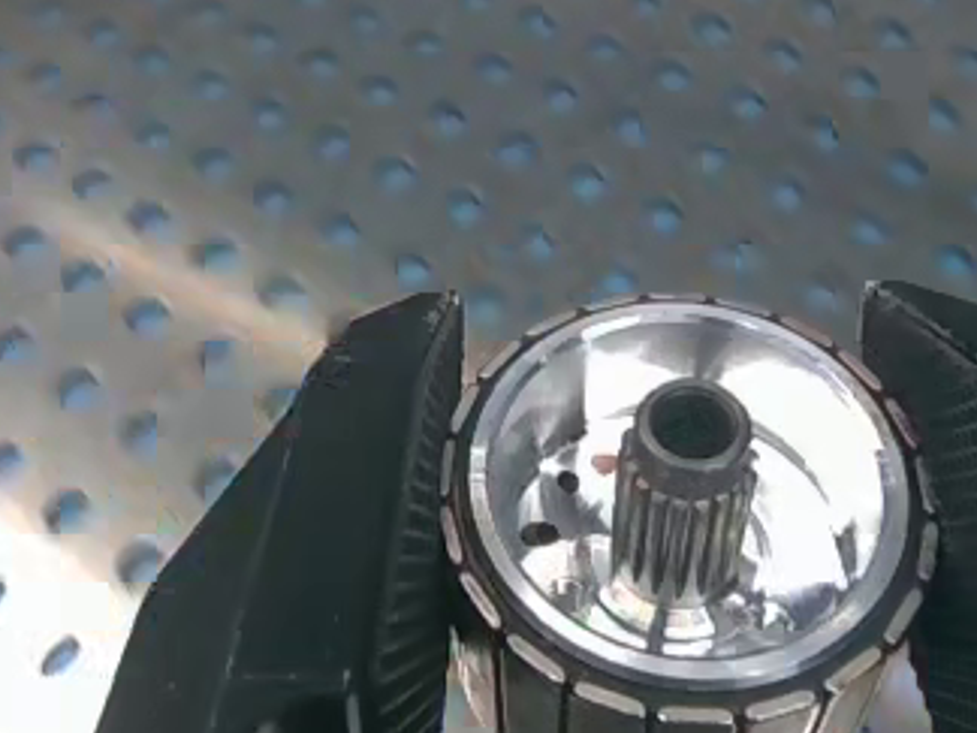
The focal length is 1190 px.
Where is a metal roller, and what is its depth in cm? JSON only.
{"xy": [679, 595], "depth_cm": 7.8}
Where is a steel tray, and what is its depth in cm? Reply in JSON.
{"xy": [122, 164], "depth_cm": 23.0}
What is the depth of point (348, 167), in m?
0.227
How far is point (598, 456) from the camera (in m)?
0.086
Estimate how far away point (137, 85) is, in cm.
24.4
